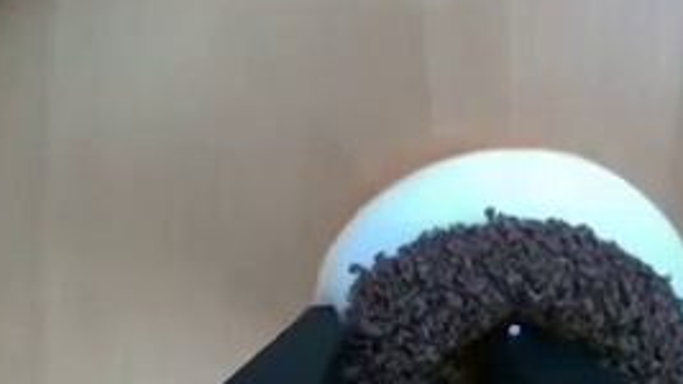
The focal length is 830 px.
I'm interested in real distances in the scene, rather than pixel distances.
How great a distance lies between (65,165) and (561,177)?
0.066 meters

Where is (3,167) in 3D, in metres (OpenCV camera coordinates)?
(-0.046, -0.003, 0.111)

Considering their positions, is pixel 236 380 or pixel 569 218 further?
pixel 569 218

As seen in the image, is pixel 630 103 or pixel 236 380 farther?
pixel 630 103

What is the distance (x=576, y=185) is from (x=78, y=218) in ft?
0.220

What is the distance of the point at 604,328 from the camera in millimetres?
97

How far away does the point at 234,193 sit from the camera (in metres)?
0.114

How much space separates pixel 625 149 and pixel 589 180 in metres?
0.011

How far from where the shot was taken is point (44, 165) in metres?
0.111

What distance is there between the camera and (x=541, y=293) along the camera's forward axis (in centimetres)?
9.7

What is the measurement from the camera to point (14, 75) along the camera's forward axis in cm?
10.8

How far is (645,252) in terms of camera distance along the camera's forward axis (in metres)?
0.105

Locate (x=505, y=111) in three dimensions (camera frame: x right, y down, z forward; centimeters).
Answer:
(2.2, -1.1, 11.4)

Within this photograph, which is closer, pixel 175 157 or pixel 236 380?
pixel 236 380

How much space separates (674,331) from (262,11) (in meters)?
0.065

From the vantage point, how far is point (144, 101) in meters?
0.110

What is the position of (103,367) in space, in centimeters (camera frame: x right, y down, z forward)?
(-3.5, 2.6, 11.9)

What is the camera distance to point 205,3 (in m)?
0.107

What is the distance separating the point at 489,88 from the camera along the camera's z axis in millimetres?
113
